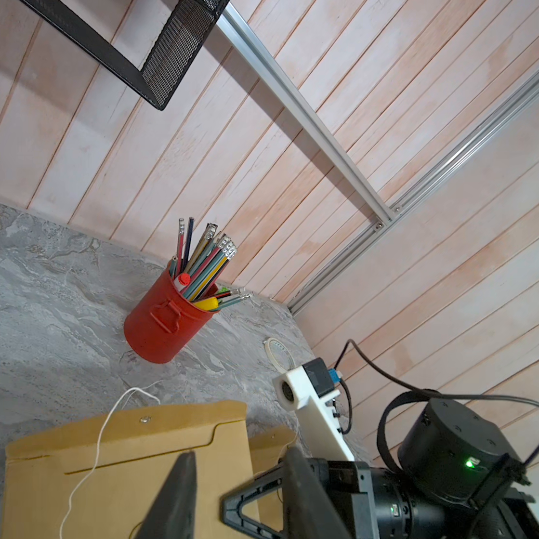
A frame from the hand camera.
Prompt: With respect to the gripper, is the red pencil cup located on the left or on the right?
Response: left

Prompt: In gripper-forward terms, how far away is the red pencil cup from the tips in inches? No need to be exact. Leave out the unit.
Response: 12

